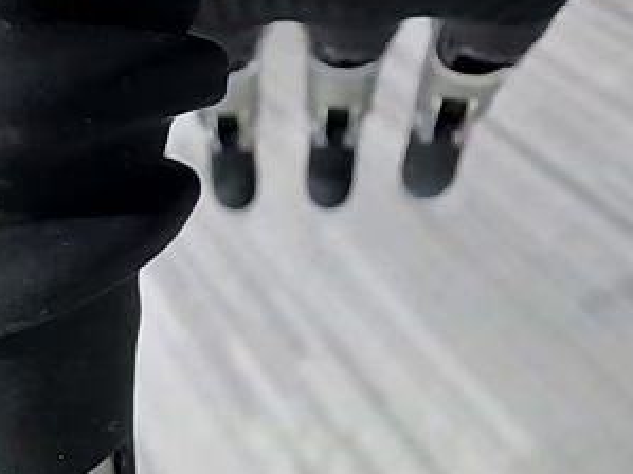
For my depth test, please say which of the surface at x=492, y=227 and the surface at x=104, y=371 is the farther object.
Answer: the surface at x=492, y=227
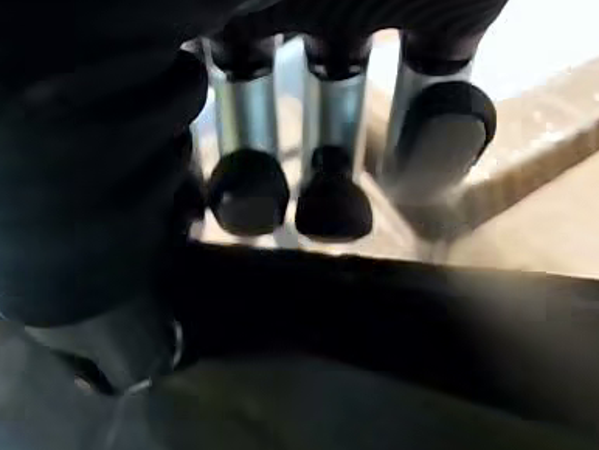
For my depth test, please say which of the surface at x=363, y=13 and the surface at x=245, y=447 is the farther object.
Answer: the surface at x=245, y=447
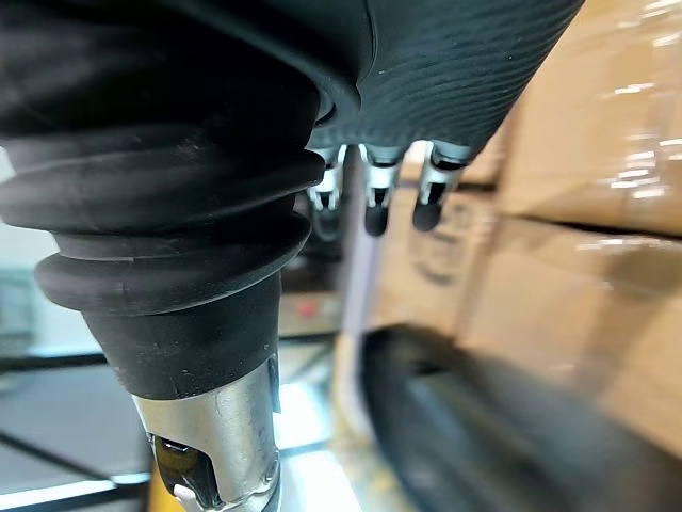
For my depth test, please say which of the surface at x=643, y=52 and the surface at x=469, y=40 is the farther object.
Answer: the surface at x=643, y=52
